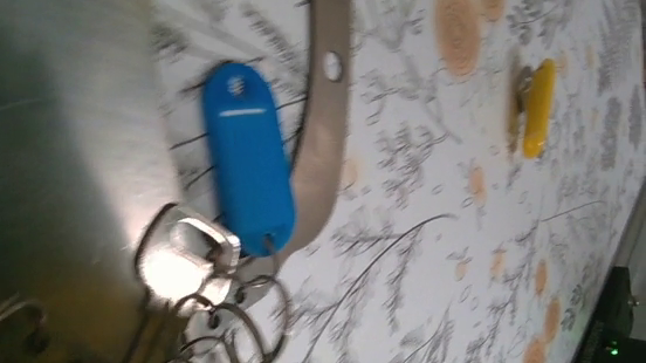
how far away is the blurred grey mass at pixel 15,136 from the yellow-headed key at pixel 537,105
229 mm.
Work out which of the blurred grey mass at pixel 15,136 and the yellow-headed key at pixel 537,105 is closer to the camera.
The blurred grey mass.
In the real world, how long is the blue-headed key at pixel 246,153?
49 mm.
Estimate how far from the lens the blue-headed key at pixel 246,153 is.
114 mm.
